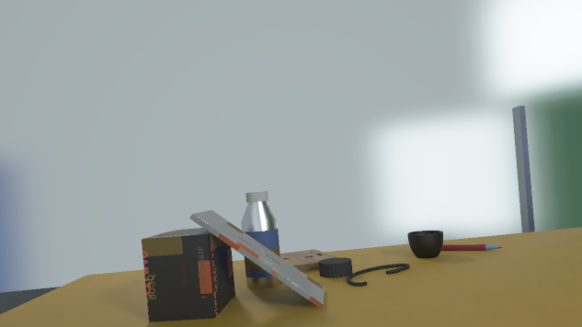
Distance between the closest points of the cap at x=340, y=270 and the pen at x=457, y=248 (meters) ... 0.19
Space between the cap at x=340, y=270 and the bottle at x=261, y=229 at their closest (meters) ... 0.06
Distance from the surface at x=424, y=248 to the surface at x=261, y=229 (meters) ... 0.27
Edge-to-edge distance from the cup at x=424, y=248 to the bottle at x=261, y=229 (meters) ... 0.22
